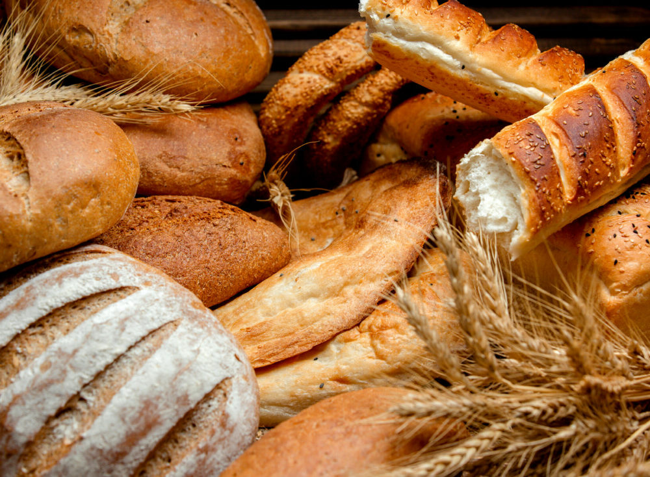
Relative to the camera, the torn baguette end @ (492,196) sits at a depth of 66.5cm.
